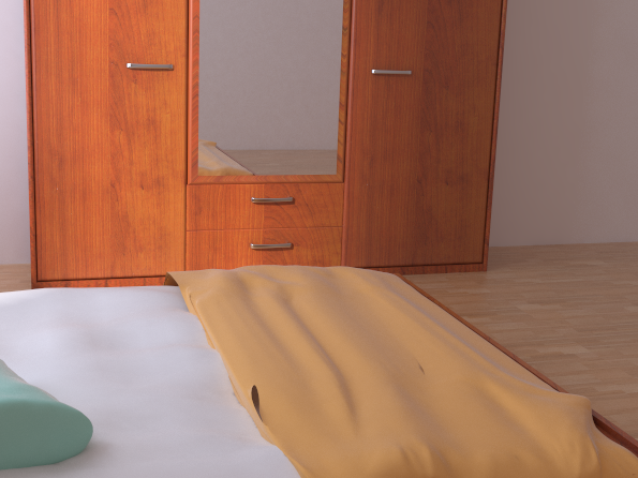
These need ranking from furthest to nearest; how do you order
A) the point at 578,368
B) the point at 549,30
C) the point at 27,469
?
the point at 549,30
the point at 578,368
the point at 27,469

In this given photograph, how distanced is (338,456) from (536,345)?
183 centimetres

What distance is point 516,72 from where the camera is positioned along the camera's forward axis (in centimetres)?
473

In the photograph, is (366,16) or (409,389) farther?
(366,16)

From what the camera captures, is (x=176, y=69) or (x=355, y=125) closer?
(x=176, y=69)

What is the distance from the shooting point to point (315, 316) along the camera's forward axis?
251 centimetres

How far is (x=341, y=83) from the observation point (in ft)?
13.1

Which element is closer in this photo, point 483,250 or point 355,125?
point 355,125

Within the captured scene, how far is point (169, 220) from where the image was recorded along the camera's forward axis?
3.92 m

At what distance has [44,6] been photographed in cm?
360

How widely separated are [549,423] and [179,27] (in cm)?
244

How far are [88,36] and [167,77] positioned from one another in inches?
13.4

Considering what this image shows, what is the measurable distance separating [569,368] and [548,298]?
849 mm

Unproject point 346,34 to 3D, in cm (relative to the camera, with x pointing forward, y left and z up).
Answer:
(396, -12, 85)

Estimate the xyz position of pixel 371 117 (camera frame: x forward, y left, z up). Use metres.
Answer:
(4.07, -0.23, 0.52)

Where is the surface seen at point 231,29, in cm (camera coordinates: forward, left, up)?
(381, 35, 84)

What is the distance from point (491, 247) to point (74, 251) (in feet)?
7.08

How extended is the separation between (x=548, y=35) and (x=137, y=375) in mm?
3301

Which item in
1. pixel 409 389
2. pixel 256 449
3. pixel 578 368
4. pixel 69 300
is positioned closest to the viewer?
pixel 256 449

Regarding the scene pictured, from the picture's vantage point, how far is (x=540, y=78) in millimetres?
4777

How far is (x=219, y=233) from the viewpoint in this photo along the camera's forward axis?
400 centimetres

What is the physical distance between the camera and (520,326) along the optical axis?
3.61 metres

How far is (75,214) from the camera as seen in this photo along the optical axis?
12.5ft
